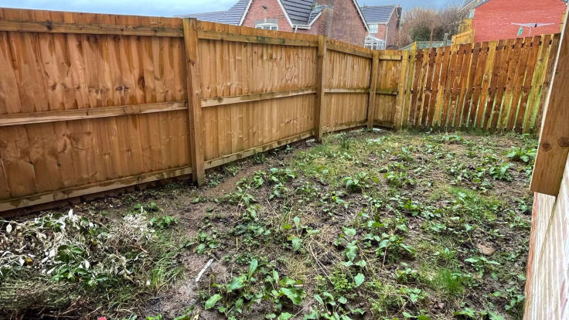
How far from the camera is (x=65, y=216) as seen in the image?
2648 millimetres

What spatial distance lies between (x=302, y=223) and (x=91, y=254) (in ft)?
5.72

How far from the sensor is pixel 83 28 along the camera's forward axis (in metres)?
3.09

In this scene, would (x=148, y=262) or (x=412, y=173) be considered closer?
(x=148, y=262)

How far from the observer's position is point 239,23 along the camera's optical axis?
78.1 feet

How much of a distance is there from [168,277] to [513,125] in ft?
22.6

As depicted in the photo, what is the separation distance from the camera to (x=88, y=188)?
3.48m

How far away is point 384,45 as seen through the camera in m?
36.8

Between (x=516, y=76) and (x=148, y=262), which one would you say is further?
(x=516, y=76)

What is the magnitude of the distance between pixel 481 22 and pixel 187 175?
97.5 ft

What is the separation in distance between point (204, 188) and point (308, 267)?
199 cm

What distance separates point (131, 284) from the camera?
7.64ft

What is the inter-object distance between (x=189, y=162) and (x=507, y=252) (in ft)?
11.1

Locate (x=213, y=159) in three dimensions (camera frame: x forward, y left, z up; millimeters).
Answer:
(4418, 928, 5)

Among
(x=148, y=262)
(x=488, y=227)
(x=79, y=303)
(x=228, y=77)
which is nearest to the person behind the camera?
(x=79, y=303)

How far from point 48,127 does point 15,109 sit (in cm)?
29

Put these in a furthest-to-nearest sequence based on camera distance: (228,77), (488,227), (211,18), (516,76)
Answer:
(211,18) → (516,76) → (228,77) → (488,227)

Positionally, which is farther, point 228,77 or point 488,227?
point 228,77

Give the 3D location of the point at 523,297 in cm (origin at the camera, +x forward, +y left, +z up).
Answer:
(216, -154, -88)

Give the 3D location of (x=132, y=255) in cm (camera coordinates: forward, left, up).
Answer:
(251, 113, -71)

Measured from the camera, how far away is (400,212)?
3352 millimetres

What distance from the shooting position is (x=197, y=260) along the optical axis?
2.68 metres

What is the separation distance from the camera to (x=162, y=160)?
396cm
